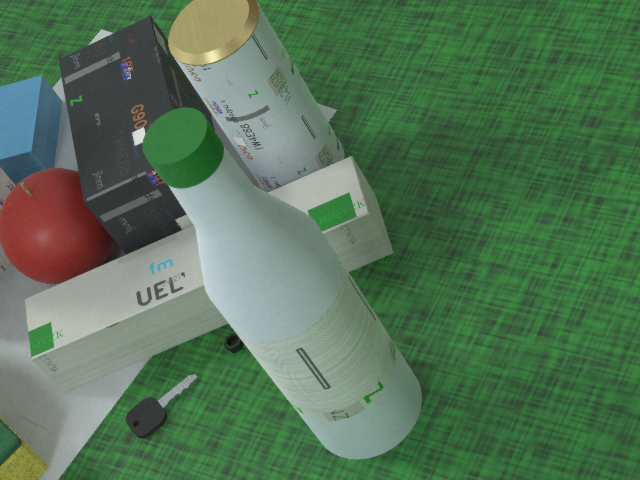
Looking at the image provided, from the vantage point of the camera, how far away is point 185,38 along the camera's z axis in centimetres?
88.3

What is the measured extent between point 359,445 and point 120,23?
1.348ft

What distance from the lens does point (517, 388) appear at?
0.84m

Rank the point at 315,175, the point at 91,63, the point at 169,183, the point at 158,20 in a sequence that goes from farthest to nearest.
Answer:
the point at 158,20 > the point at 91,63 > the point at 315,175 > the point at 169,183

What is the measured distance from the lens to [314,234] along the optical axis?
75.6 centimetres

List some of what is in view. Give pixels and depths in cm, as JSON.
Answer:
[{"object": "can", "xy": [253, 90], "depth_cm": 89.0}]

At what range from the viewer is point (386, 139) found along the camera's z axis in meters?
0.97

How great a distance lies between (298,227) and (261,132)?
17.5cm

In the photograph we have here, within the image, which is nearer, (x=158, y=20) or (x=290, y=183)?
(x=290, y=183)

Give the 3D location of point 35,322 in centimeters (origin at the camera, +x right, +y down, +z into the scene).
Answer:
(-16.0, 4.6, 93.9)

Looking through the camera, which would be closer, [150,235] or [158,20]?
[150,235]

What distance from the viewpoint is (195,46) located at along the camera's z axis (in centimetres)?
87.6

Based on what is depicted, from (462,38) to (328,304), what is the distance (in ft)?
0.95

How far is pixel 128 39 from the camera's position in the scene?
0.99 meters

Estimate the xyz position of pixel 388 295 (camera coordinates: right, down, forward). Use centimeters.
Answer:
(3.7, 3.0, 90.6)

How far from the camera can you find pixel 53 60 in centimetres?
113.2

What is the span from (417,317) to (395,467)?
0.293 ft

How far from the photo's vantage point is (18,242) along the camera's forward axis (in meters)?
0.96
